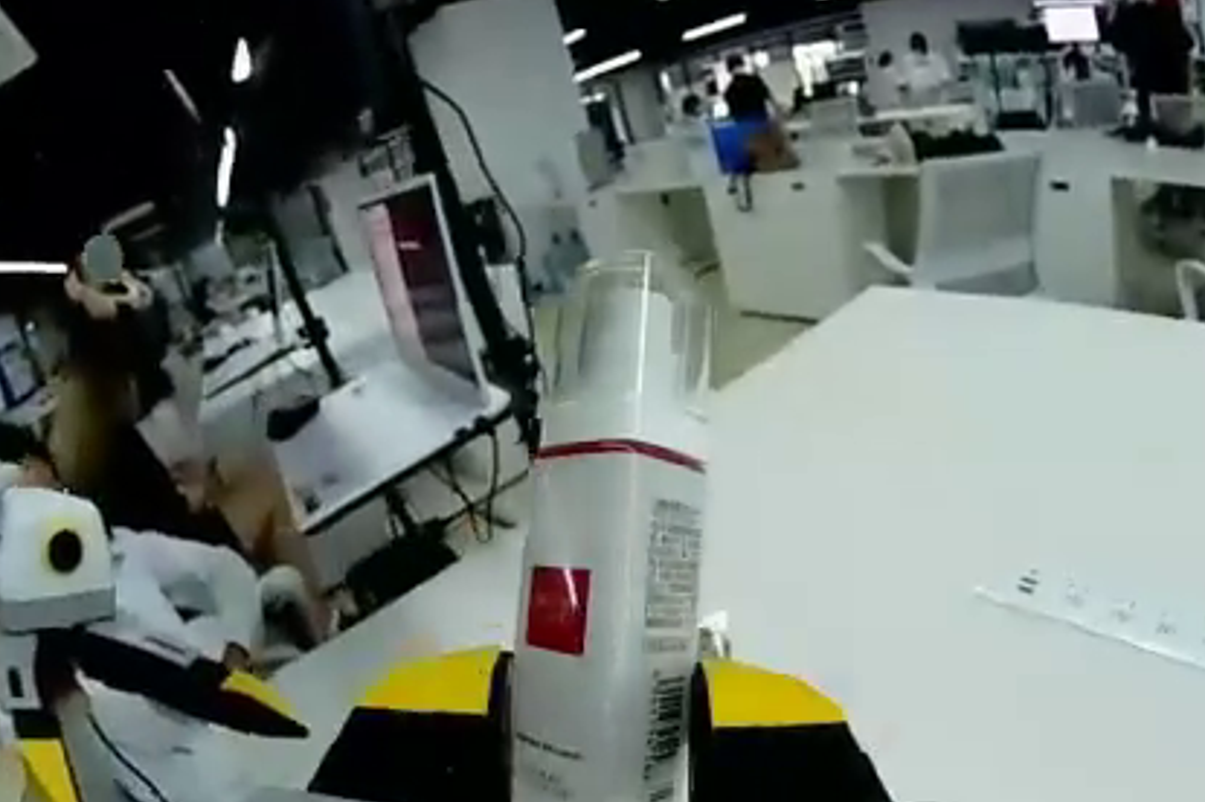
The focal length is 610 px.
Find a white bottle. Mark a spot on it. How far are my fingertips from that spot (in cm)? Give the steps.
Where the fingertips would meet: at (662, 625), depth ≈ 12.8 cm
White bottle: at (611, 568), depth ≈ 9.7 cm
Ahead = object depth − fingertip depth = 9.7 − 12.8 = -3.1 cm
Right of the fingertips ≈ -1.1 cm
Down from the fingertips ≈ -2.4 cm
Distance = √(ahead² + right² + down²) = √((-3.1)² + (-1.1)² + (-2.4)²) = 4.1 cm
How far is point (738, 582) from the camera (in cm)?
49.8
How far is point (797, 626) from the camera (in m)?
0.432
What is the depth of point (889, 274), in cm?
173.5
